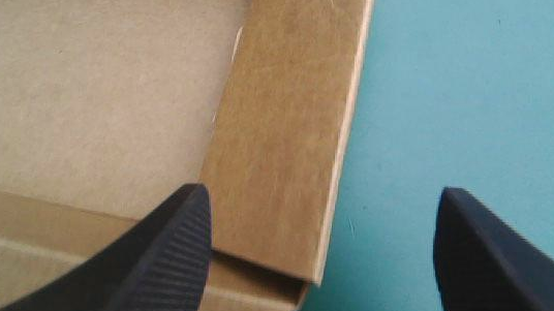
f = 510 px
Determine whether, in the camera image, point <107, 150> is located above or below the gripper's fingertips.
above
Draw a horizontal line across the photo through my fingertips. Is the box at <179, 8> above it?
yes
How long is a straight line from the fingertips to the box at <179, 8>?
approx. 23.0cm
